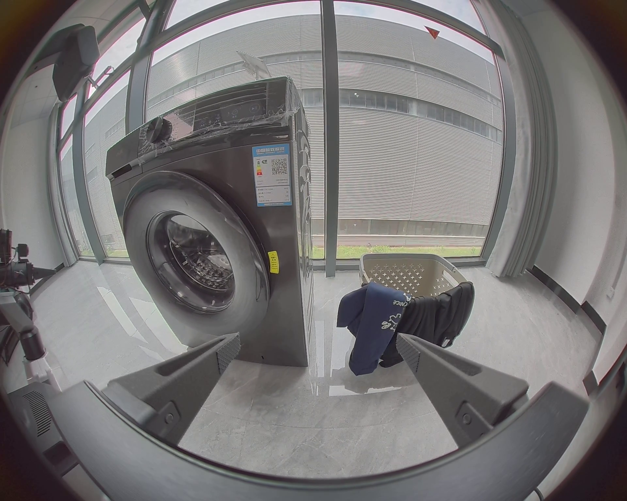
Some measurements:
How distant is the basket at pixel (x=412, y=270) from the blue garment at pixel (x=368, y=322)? 38.2 cm
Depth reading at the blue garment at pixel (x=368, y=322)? 45.7 cm
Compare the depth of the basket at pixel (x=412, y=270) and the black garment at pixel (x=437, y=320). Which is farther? the basket
